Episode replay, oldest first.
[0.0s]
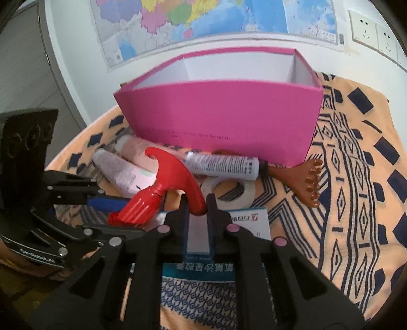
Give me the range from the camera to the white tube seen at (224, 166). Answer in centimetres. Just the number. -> 16.2
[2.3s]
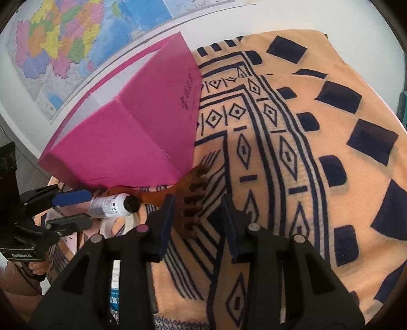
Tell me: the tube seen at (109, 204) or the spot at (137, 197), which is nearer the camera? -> tube seen at (109, 204)
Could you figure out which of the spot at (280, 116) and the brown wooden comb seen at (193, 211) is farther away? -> spot at (280, 116)
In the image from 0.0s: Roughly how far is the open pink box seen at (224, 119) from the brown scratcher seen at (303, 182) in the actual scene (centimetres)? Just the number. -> 11.3
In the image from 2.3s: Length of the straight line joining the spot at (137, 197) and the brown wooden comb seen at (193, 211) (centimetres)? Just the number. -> 6.8
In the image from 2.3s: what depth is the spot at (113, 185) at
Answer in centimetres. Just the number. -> 18.5
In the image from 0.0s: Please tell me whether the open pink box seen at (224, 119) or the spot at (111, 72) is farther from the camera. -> spot at (111, 72)
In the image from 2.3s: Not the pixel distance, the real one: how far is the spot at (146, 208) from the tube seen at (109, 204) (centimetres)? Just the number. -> 4.1
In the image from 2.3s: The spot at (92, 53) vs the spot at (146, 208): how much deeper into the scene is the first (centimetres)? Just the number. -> 12.5
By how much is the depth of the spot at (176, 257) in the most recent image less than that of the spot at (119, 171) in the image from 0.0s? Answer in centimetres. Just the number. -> 9.2
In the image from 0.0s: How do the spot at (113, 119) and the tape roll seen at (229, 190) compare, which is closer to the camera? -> tape roll seen at (229, 190)
